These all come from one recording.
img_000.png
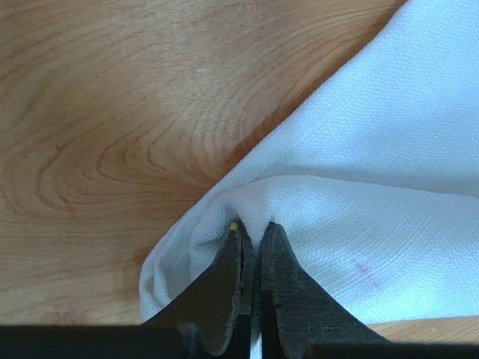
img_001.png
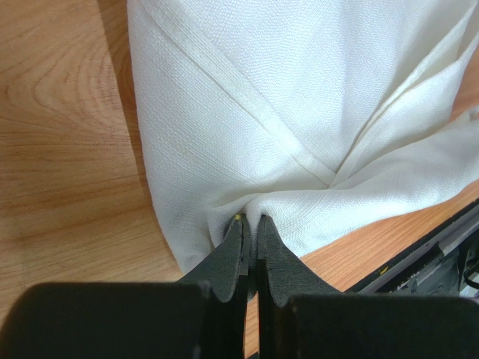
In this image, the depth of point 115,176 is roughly 12.3 centimetres.
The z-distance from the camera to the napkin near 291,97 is 15.9 centimetres.
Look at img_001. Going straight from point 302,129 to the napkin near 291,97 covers 1.8 centimetres.
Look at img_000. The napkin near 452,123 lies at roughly 17.4 centimetres from the camera.
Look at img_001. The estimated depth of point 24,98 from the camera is 10.1 centimetres.
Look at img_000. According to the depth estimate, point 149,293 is 15.7 centimetres from the camera.
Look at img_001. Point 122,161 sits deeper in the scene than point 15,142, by 2.0 centimetres.
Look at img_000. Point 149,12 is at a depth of 12.1 centimetres.
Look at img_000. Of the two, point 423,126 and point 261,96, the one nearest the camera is point 261,96.
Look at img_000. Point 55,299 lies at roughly 14.9 centimetres from the camera.
